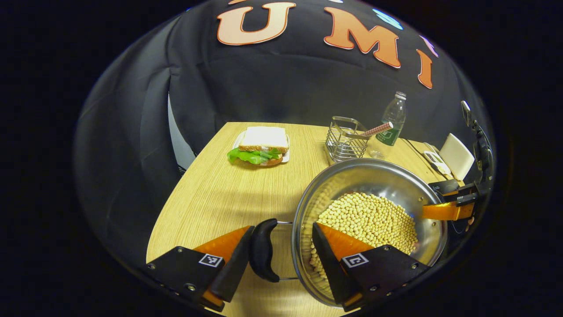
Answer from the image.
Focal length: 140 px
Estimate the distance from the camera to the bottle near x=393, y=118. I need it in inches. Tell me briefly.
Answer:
Approximately 10.3 inches.
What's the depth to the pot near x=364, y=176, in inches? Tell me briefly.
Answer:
It's about 8.5 inches away.
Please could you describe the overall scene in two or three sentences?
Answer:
A gripper with black and orange fingers reaches over a light wooden table holding a metal pot of pale round beans. A sandwich, a wire basket and a clear bottle sit farther back on the table. Behind them is a dark fabric backdrop with large orange letters on it.
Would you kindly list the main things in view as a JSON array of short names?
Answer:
["sandwich", "metal pot", "beans", "wire basket", "clear bottle", "wooden table", "gripper fingers", "dark fabric backdrop", "orange letters"]
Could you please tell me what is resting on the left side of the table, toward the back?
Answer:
A sandwich with lettuce
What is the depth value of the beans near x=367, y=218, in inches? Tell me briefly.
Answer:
Its depth is about 7.1 inches.
